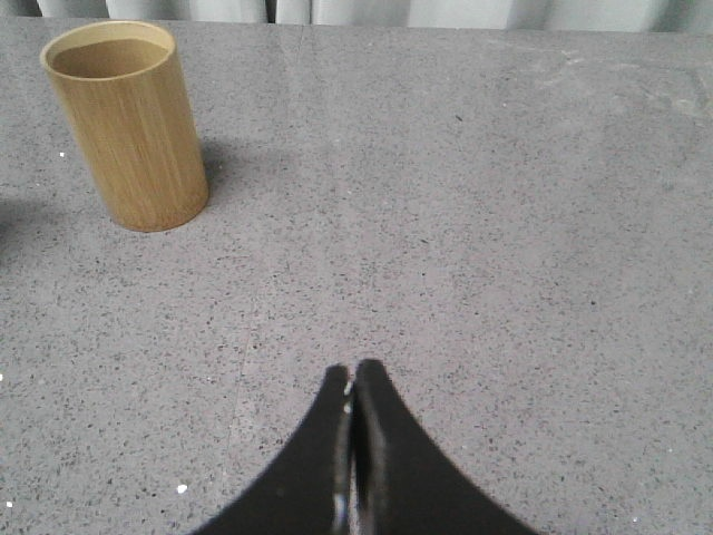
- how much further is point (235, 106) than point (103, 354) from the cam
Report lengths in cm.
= 19.6
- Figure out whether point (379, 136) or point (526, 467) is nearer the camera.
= point (526, 467)
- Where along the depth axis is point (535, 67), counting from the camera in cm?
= 60.6
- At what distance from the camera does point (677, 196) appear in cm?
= 46.3
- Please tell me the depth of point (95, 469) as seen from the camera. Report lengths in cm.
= 29.9
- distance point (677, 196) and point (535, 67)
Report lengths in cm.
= 22.4
